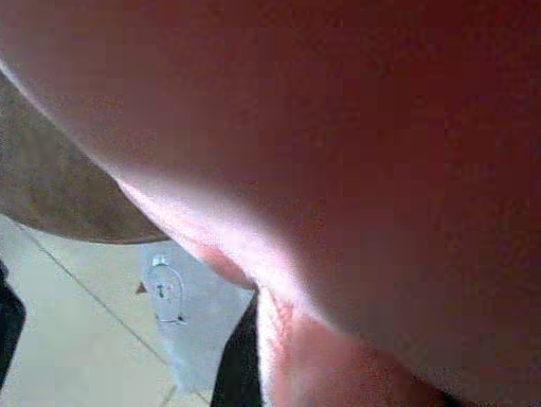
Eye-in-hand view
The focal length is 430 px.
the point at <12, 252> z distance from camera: 0.885 meters
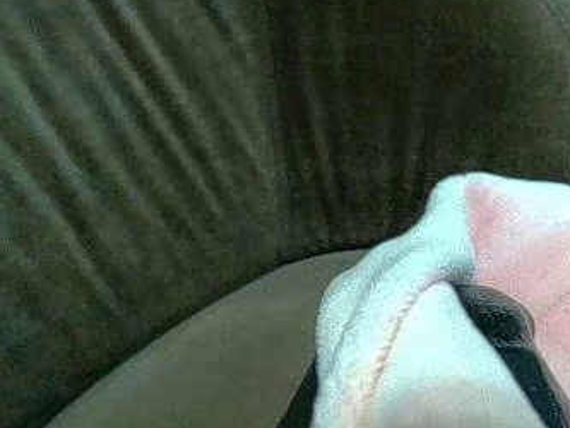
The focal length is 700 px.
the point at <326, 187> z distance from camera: 0.661 meters
